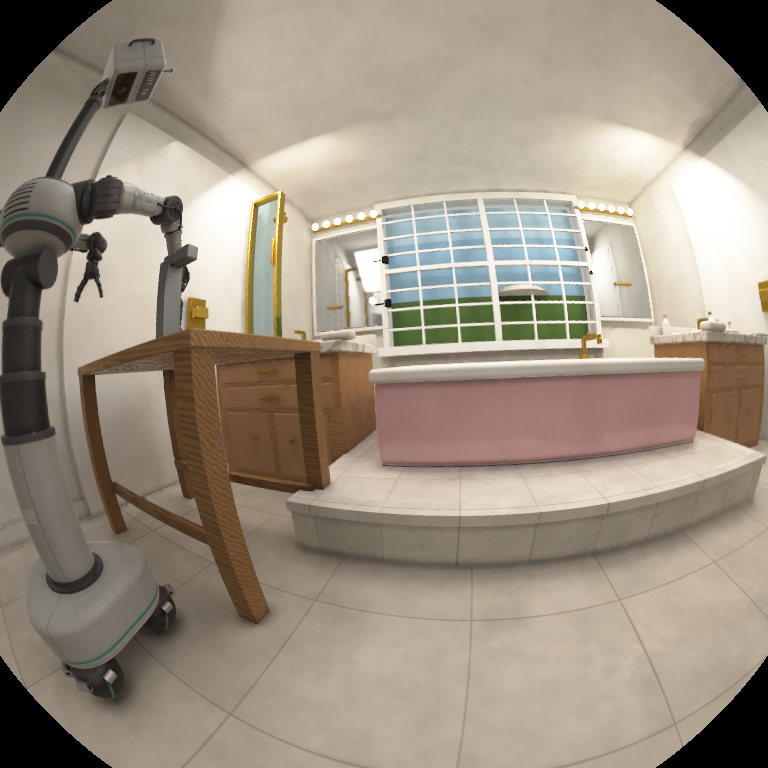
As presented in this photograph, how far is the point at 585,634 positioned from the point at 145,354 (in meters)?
1.301

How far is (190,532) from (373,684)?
65.7cm

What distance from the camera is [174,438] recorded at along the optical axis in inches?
48.85

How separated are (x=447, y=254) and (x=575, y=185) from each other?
199.2cm

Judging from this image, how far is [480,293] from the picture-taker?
3.178 meters

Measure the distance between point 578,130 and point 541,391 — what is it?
2.674 m

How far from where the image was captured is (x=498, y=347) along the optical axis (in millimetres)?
2893

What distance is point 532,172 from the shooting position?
89.53 inches

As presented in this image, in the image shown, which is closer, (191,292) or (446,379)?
(446,379)

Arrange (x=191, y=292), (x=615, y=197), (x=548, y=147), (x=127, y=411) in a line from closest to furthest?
(x=127, y=411)
(x=191, y=292)
(x=548, y=147)
(x=615, y=197)

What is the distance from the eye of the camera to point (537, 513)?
27.68 inches

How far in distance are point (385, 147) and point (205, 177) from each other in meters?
1.676

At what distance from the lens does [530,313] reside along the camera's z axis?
304.3 cm

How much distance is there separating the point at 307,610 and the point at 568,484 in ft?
3.143

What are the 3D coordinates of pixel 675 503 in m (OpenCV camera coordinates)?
(1.067, 0.437, 0.571)

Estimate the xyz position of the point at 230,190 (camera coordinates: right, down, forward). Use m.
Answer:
(-1.382, -1.742, 1.873)

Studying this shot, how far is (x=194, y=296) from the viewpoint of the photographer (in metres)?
1.685

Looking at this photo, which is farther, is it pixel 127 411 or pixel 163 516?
pixel 127 411

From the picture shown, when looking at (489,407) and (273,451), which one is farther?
(273,451)

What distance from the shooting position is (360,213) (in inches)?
121.64

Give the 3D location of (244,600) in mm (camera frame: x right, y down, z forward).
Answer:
(-361, 560, 520)

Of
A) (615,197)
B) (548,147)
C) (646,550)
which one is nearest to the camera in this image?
(646,550)

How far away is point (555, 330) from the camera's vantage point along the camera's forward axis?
2.978m
